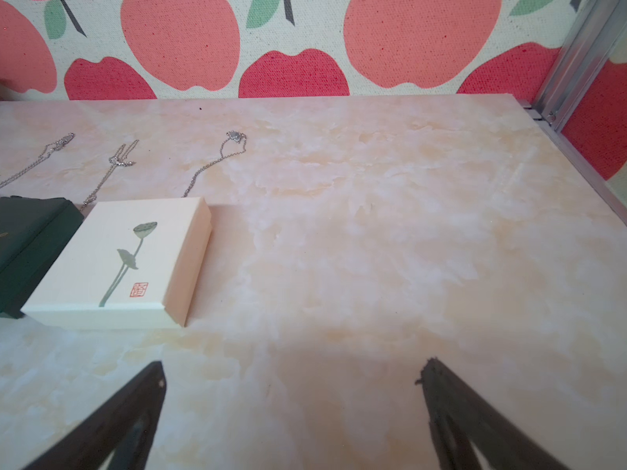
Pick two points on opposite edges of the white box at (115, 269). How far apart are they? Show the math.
True size ≈ 9.2 cm
Edge pixels: (115, 201), (116, 329)
Size in pixels = sqrt((116 - 115)^2 + (329 - 201)^2) = 128 px
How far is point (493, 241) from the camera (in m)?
0.201
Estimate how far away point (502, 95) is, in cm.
35.1
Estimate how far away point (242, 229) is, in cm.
22.7
